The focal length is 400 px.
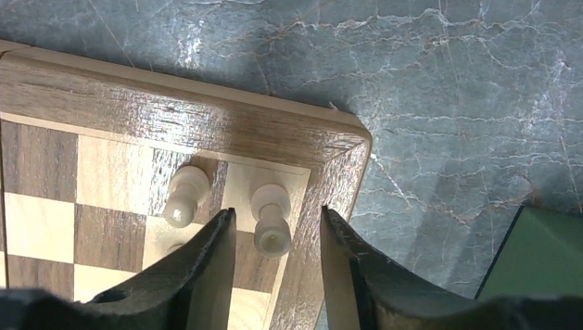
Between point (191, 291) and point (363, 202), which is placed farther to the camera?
point (363, 202)

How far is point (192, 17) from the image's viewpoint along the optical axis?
163 mm

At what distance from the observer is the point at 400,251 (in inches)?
8.29

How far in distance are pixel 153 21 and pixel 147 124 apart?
0.045m

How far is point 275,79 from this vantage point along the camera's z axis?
17.4cm

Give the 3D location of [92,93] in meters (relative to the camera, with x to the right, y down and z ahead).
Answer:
(-0.074, -0.027, 0.147)

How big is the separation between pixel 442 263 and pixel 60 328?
0.209m

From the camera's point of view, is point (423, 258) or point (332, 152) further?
point (423, 258)

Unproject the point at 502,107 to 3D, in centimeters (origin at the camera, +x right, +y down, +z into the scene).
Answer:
(9.6, -2.6, 18.4)

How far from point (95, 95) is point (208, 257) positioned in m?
0.088

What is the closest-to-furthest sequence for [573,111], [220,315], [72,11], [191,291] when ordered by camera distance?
[191,291] < [220,315] < [72,11] < [573,111]

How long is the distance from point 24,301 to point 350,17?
0.522 feet

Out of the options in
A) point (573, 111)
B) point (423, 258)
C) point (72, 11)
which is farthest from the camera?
point (423, 258)

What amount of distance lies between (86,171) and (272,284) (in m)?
0.094

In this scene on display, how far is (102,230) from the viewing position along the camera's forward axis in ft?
0.553

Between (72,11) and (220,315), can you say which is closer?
(220,315)

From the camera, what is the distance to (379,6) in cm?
16.5

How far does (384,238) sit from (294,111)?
0.292 ft

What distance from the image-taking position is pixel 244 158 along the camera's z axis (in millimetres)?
160

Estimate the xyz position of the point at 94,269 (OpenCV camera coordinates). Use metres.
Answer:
(-0.088, 0.047, 0.175)

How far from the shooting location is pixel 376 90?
0.178 m

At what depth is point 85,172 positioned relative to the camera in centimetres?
15.8

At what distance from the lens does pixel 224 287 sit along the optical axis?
0.376ft
